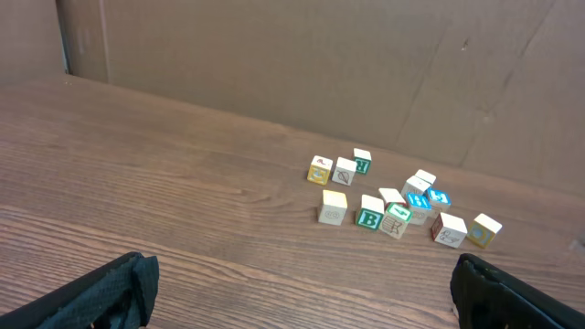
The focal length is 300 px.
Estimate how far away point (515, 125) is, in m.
0.572
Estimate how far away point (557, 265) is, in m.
0.404
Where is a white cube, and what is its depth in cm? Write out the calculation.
Location: (450, 228)
Endpoints: (444, 244), (454, 216)
Size in the image = √((454 − 444)² + (244 − 216)²) = 30 px
Physical size ≈ 4.0 cm
Depth = focal length × physical size ÷ size in the image = 300 × 4.0 ÷ 30 = 40.0 cm
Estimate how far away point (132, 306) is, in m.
0.077
